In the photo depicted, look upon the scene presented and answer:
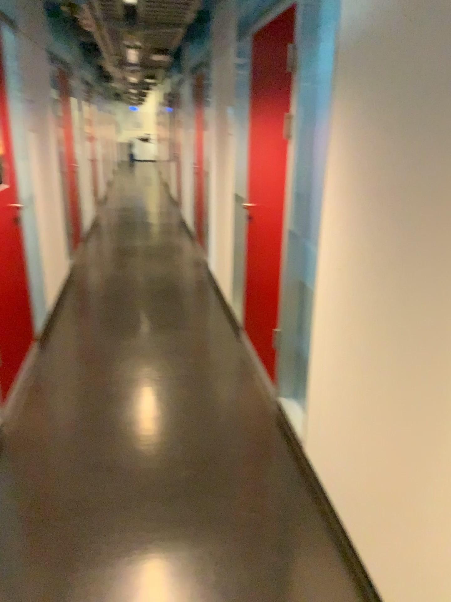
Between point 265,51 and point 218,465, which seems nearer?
point 218,465

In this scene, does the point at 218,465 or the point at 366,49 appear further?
the point at 218,465

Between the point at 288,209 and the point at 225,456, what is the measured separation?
4.25 feet

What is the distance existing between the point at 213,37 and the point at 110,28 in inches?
41.1

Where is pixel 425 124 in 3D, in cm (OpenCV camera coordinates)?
(53, -45, 132)

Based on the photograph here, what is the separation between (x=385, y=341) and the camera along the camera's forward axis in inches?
62.6

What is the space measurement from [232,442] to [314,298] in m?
0.92

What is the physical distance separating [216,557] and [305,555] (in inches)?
13.5

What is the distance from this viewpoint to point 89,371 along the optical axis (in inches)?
130

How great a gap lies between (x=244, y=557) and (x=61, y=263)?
12.3 ft

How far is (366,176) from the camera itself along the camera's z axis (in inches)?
66.0

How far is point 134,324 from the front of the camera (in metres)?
4.10

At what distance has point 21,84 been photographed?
3.12 metres

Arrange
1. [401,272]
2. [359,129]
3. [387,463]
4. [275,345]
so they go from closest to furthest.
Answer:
[401,272]
[387,463]
[359,129]
[275,345]

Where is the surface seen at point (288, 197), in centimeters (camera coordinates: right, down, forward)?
(33, -50, 255)

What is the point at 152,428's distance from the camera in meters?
2.71

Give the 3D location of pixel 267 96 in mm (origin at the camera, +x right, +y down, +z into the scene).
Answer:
(267, -1220, 3055)

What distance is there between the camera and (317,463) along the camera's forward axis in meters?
2.29

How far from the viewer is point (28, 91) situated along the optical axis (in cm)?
337

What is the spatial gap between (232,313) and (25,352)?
184 cm

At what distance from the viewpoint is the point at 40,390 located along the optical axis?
3.05 meters

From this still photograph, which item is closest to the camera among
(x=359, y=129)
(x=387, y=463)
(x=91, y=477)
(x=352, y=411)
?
(x=387, y=463)

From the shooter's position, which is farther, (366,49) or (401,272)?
(366,49)
